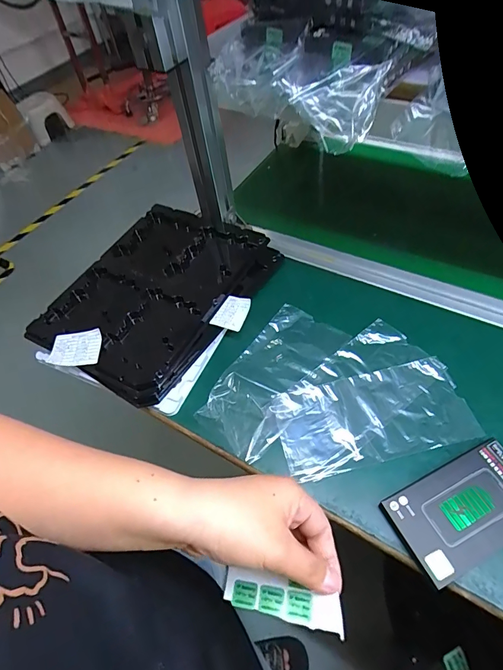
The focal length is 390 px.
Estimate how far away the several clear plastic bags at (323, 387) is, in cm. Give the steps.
Edge pixels: (195, 414), (475, 416)
Physical size: about 31.7 cm
Size in the image = sqrt((475 - 195)^2 + (416 - 414)^2) = 280 px
Distance from the camera = focal length * physical size / size in the image = 390 * 31.7 / 280 = 44.2 cm
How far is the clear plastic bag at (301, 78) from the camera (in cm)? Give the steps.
Edge pixels: (219, 50), (376, 112)
Physical size: about 16.4 cm
Size in the image = sqrt((376 - 219)^2 + (112 - 50)^2) = 169 px
Distance from the camera = focal length * physical size / size in the image = 390 * 16.4 / 169 = 37.8 cm
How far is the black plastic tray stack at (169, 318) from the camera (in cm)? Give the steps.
Edge pixels: (251, 229), (109, 390)
Physical size: about 30.4 cm
Size in the image = sqrt((251 - 109)^2 + (390 - 229)^2) = 215 px
Distance from the camera = focal length * physical size / size in the image = 390 * 30.4 / 215 = 55.1 cm
